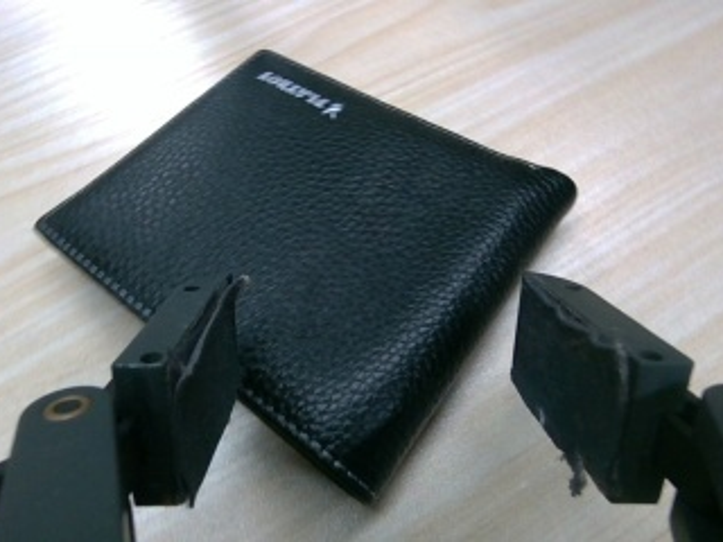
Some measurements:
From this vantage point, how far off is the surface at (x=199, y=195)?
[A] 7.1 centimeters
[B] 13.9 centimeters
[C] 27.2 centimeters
B
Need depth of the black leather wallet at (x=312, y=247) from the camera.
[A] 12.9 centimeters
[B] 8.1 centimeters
A
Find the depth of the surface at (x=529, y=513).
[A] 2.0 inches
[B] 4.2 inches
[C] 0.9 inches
B
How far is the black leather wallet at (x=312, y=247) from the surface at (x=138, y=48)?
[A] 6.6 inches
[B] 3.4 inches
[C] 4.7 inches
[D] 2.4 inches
C
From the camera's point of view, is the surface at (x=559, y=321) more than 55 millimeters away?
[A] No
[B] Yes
B
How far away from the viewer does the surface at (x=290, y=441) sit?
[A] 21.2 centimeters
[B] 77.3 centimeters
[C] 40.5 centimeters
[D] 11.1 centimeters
D
